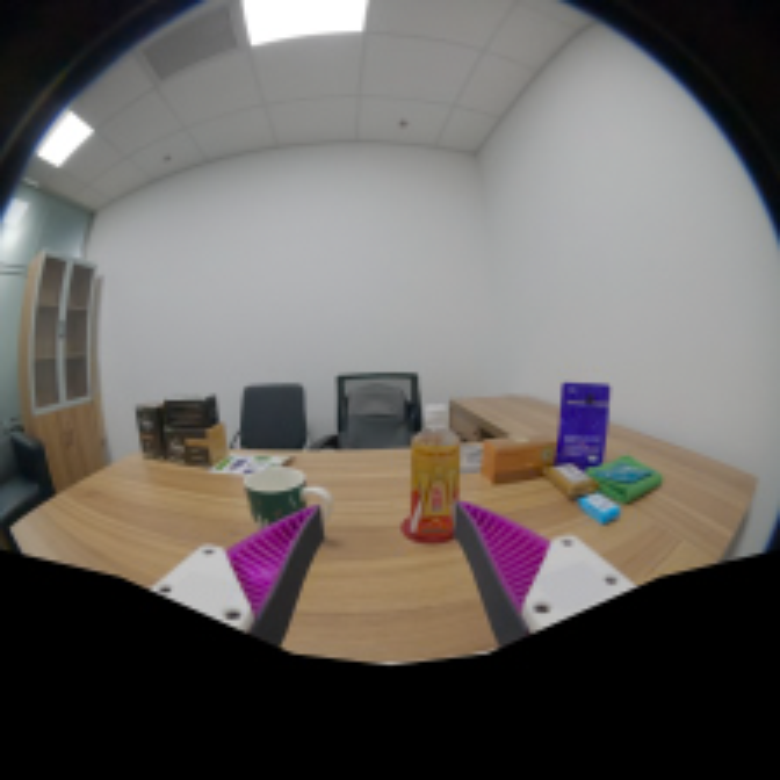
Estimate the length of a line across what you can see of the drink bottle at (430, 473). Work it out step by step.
Physical size: about 5.8 cm
Opposite edges: (412, 471), (457, 476)
Size in the image = sqrt((457 - 412)^2 + (476 - 471)^2) = 45 px
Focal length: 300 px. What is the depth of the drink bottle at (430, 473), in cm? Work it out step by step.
Depth = focal length * physical size / size in the image = 300 * 5.8 / 45 = 38.7 cm
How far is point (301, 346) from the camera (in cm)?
176.1
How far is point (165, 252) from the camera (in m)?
1.52
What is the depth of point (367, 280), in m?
1.78
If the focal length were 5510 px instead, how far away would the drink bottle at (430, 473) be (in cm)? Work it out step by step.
Depth = focal length * physical size / size in the image = 5510 * 5.8 / 45 = 710.2 cm
